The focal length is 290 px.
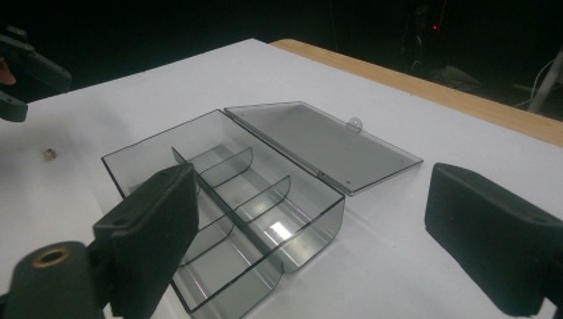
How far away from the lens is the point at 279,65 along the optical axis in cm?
52.0

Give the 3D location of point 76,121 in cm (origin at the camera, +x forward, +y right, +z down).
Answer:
(40.2, -28.7, -5.5)

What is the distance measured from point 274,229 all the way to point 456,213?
0.17 m

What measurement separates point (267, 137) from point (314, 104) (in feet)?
0.51

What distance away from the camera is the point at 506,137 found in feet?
1.05

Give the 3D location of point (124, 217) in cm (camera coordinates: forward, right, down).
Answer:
(6.4, -3.5, 1.3)

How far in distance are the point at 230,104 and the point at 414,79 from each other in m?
0.31

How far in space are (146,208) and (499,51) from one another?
1.91m

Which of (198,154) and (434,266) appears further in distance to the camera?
(198,154)

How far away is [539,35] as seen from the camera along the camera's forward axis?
129.7 centimetres

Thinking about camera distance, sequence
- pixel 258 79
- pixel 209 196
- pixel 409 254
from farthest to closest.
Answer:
pixel 258 79 > pixel 209 196 > pixel 409 254

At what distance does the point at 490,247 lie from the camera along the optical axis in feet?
0.23

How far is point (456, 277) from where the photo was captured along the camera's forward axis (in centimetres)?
20.1

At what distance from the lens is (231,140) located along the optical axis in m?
0.32

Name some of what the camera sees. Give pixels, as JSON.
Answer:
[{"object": "open box", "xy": [266, 193]}]

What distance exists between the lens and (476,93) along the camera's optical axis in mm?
1659

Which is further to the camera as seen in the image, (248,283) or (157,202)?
(248,283)

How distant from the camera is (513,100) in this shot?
1505 mm
